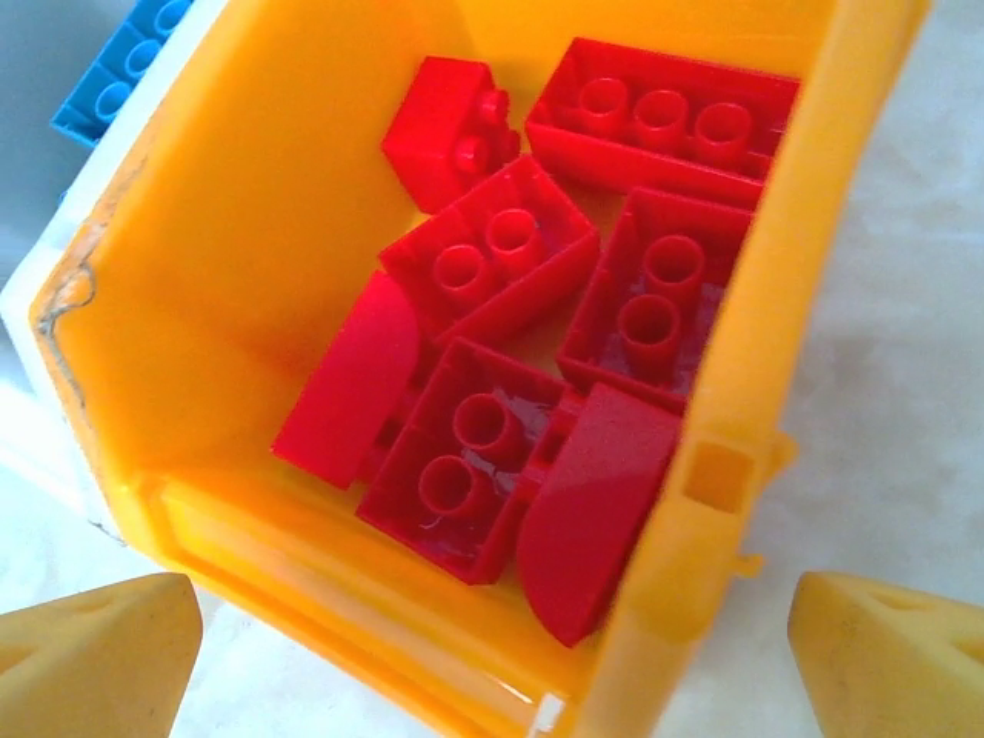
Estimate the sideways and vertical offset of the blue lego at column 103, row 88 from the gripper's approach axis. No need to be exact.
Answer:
Left by 12 centimeters and up by 7 centimeters
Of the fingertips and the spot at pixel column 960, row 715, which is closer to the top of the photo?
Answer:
The fingertips
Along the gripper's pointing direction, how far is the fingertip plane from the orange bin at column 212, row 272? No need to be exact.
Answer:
6 centimeters
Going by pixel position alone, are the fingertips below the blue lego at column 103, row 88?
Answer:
Yes
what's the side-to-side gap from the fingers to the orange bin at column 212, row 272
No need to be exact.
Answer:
Left by 6 centimeters
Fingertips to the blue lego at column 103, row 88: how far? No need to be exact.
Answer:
20 centimeters
